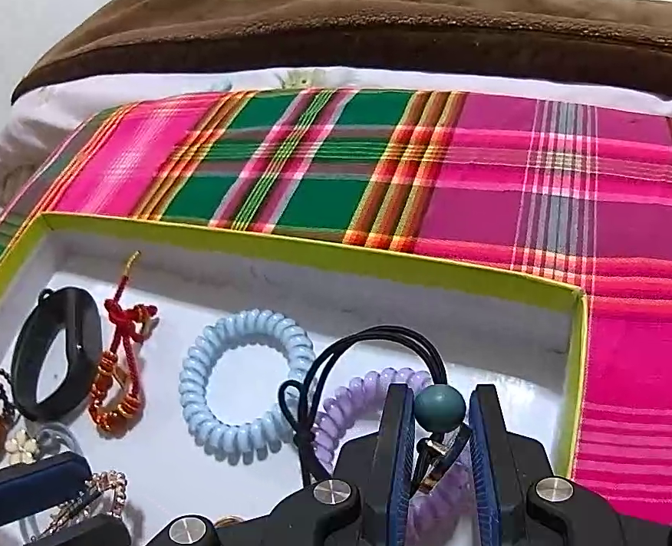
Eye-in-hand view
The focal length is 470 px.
depth to the point at (646,69) (meters): 0.27
the point at (404,98) z distance from camera (meters): 0.25
extra camera distance the point at (268,103) compared to the point at (625,446) (meters): 0.17
dist the point at (54,281) to the point at (268,103) (meters): 0.17
depth at the point at (270,420) (meters): 0.15
